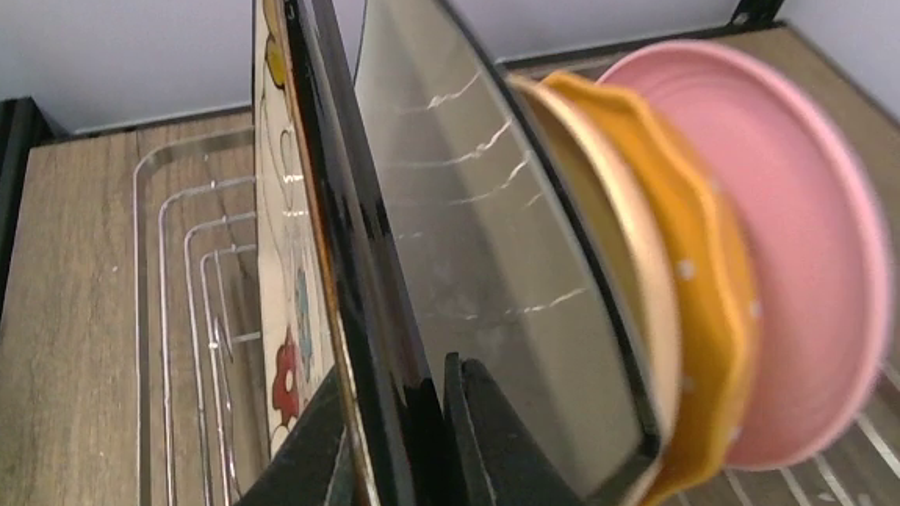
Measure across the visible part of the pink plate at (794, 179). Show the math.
Actual size: about 15.9 cm
Edges: (706, 42), (837, 434)
Size in pixels = sqrt((837 - 706)^2 + (434 - 42)^2) = 413 px
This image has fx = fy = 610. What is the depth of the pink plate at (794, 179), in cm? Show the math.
Distance = focal length * actual size / size in pixels = 610 * 15.9 / 413 = 23.5 cm
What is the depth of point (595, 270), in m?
0.143
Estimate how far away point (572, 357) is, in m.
0.146
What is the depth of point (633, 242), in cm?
19.2
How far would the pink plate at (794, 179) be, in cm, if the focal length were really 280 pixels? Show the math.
Distance = focal length * actual size / size in pixels = 280 * 15.9 / 413 = 10.8 cm
